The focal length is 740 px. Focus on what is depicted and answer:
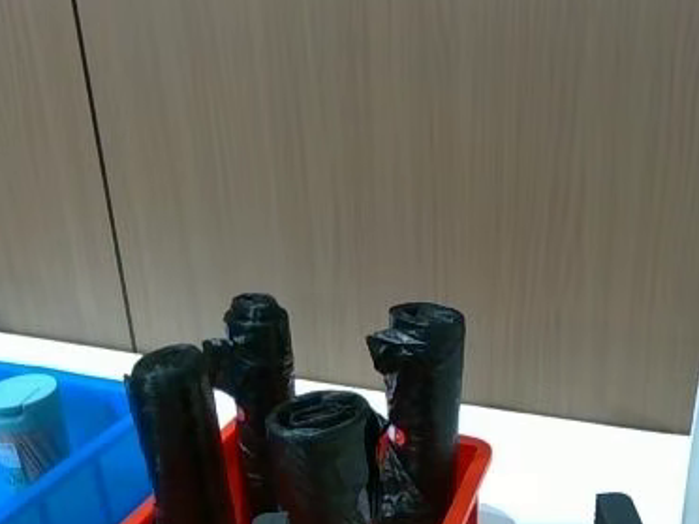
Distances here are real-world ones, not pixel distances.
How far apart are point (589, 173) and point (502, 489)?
0.25 m

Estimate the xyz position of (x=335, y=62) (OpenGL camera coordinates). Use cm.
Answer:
(-1.0, 15.9, -60.4)

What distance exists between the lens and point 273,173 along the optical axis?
658mm

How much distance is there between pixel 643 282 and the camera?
0.56 m

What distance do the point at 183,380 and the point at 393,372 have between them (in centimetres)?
11.9

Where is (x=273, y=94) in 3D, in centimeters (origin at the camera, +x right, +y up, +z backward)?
(-6.2, 13.9, -63.5)

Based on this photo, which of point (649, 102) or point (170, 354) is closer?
point (170, 354)

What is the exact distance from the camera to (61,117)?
2.392ft

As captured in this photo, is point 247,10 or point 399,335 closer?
point 399,335

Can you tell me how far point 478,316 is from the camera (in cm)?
62.4

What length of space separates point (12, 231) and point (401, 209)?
0.43m

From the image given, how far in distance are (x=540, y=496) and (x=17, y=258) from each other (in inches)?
23.15

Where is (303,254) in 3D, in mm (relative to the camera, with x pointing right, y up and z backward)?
(-39, 6, -672)

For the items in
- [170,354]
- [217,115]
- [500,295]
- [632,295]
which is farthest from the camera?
[217,115]

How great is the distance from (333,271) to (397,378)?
25.0cm

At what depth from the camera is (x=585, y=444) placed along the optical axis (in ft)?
1.91

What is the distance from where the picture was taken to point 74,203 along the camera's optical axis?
2.479 ft

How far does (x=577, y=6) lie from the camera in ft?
1.70

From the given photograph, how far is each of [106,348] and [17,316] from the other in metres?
0.12

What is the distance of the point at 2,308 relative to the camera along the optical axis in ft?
2.76

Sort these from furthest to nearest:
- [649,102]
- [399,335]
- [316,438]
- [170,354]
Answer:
[649,102]
[399,335]
[170,354]
[316,438]

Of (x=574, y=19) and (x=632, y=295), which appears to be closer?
(x=574, y=19)

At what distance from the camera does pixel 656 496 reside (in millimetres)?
508
